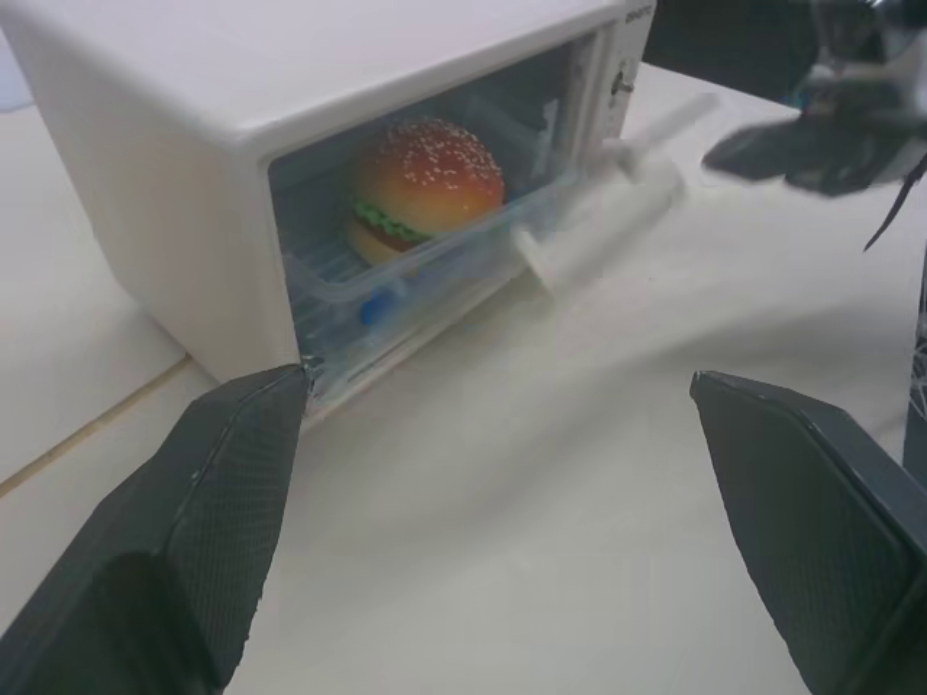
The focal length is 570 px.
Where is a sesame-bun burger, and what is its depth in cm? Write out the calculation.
Pixel: (429, 177)
Edges: (353, 210), (486, 149)
Span in the image = sqrt((486 - 353)^2 + (210 - 149)^2) = 146 px
True span ≈ 8.1 cm
Depth = focal length * true span / span in the image = 570 * 8.1 / 146 = 31.6 cm
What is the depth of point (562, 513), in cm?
28.8
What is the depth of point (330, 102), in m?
0.183
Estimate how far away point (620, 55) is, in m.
0.308
